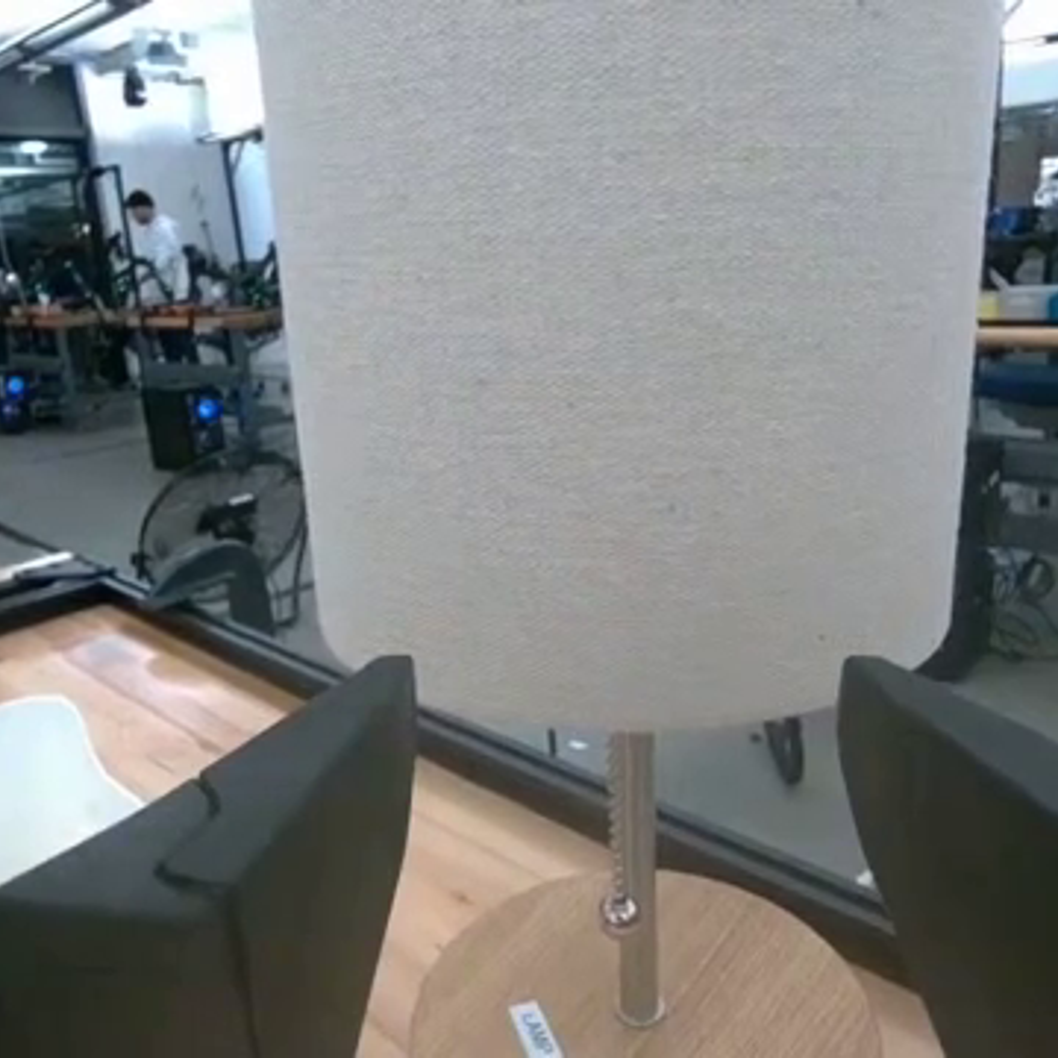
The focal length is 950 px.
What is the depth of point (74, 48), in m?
4.557
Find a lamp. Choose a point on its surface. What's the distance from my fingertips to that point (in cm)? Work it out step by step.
Where the fingertips would meet: pixel (643, 695), depth ≈ 10.9 cm
Lamp: pixel (633, 201), depth ≈ 17.1 cm
Ahead = object depth - fingertip depth = 17.1 - 10.9 = 6.2 cm
Right of the fingertips ≈ 0.4 cm
Down from the fingertips ≈ -7.8 cm
Total distance = sqrt(ahead^2 + right^2 + down^2) = sqrt(6.2^2 + 0.4^2 + (-7.8)^2) = 10.0 cm
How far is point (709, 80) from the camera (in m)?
0.166
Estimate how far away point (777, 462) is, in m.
0.183
